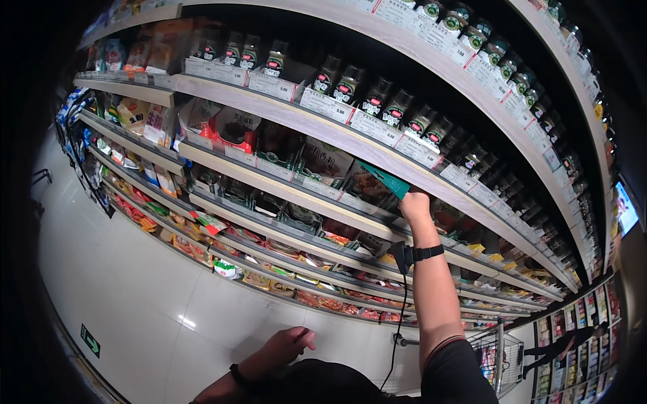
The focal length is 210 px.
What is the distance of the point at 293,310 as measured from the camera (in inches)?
51.06

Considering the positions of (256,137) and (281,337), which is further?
(256,137)

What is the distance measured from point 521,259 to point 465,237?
19.01 inches

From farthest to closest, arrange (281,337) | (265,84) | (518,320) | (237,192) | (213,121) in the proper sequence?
(518,320) → (237,192) → (213,121) → (281,337) → (265,84)

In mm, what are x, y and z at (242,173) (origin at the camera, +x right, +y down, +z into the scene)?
(-256, -87, 454)

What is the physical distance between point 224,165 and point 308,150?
22.1 cm

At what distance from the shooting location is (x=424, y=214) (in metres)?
0.413

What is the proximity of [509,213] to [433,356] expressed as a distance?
42.4 cm

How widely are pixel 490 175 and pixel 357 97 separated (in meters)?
0.409

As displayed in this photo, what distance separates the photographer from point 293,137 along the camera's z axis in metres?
0.495

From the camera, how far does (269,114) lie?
32.1cm

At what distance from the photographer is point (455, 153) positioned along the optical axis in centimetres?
42.3

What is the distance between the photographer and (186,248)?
3.335ft

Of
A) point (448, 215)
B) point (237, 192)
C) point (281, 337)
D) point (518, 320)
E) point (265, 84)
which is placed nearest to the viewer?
point (265, 84)

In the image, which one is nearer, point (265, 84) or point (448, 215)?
point (265, 84)

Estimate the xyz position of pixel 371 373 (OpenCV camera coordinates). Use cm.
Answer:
(19.3, 131.6, 125.7)

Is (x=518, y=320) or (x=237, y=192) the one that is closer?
(x=237, y=192)

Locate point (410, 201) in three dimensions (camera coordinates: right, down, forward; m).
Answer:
(0.133, -0.016, 0.420)

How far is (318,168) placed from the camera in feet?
1.583

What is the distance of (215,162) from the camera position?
0.442m

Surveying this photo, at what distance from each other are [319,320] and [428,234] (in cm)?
121.9

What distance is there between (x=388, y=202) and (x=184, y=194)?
0.816 m

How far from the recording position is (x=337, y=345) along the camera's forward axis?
1272 millimetres
